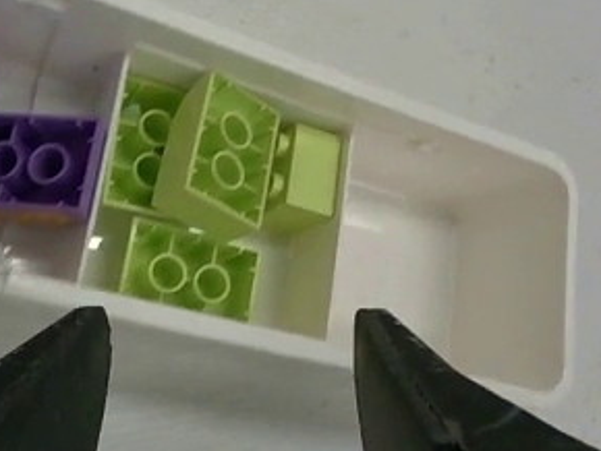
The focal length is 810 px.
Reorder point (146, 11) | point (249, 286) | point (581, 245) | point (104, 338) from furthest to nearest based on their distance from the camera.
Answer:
1. point (581, 245)
2. point (249, 286)
3. point (146, 11)
4. point (104, 338)

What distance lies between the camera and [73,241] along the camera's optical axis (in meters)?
0.253

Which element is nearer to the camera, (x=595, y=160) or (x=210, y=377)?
(x=210, y=377)

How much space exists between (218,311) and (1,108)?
0.104 meters

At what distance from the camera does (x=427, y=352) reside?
0.120m

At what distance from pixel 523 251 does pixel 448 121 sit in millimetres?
68

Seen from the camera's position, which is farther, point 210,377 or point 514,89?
point 514,89

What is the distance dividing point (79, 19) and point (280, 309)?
0.416 feet

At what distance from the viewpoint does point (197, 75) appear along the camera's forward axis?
0.894 ft

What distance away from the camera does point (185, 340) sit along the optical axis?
28.9 cm

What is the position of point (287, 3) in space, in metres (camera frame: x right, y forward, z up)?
(-0.006, 0.350, 0.096)

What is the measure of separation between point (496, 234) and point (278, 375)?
0.109 m

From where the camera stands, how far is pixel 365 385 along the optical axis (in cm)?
13.1

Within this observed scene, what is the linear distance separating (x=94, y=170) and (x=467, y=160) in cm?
14.5

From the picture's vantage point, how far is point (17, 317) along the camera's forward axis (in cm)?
26.7

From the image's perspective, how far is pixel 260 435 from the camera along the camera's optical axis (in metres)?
0.299

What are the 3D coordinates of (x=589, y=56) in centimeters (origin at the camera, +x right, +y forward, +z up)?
(15.3, 43.6, 9.0)

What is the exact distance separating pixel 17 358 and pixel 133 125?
0.559ft

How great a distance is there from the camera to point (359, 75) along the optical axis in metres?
0.359

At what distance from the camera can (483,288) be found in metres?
0.338

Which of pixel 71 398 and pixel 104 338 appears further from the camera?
pixel 104 338

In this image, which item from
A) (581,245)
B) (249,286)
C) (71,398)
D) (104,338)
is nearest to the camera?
(71,398)

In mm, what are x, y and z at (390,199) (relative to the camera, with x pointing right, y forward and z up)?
(38, 345, 11)
